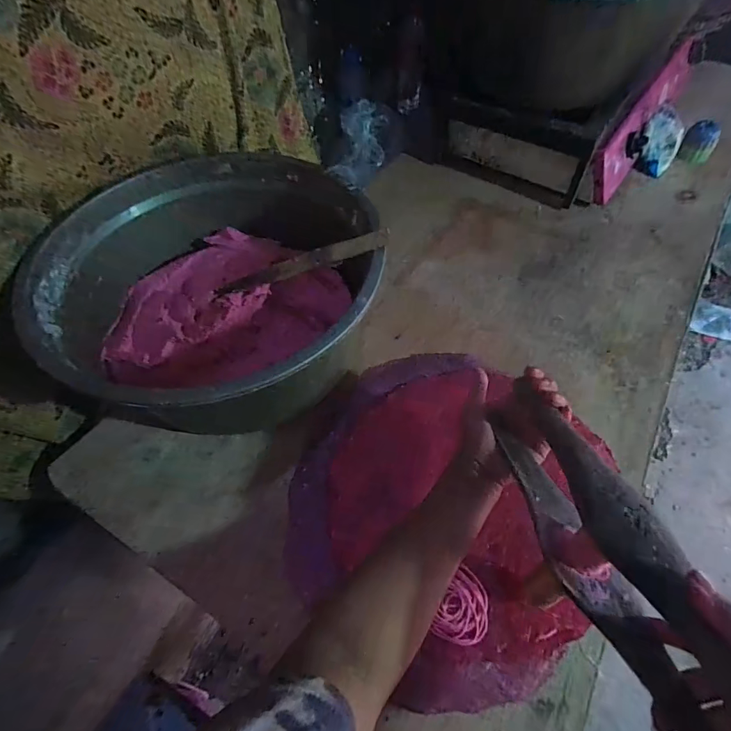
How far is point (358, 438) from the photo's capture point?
53.8cm

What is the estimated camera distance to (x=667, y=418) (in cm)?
157.7

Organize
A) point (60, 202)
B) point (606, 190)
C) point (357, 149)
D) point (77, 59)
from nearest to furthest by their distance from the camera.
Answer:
1. point (77, 59)
2. point (60, 202)
3. point (606, 190)
4. point (357, 149)

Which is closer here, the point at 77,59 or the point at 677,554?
the point at 677,554

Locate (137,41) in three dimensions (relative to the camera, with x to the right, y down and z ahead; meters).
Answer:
(-0.256, -0.365, 0.505)

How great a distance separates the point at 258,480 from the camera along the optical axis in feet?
1.716

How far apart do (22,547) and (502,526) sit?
0.706 meters

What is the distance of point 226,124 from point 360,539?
0.611 metres

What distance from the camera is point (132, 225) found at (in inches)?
25.34

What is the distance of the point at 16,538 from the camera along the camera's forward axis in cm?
63.0

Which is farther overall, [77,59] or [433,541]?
[77,59]

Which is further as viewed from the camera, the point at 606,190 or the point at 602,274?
the point at 606,190

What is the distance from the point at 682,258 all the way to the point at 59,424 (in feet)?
3.410

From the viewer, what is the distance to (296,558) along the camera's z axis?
46.1 centimetres

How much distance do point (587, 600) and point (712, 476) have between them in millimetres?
1562

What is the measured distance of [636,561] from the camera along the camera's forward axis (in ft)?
0.907

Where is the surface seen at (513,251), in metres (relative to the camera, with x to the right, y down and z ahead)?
(0.275, -0.209, 0.769)

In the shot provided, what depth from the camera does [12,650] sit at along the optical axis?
722 mm

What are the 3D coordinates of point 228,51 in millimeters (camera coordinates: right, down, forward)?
(-187, -433, 610)

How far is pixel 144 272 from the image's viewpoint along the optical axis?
677mm

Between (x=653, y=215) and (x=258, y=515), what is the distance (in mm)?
903

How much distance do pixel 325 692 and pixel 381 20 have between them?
4.127 ft

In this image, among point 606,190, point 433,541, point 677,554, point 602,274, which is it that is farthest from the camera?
point 606,190
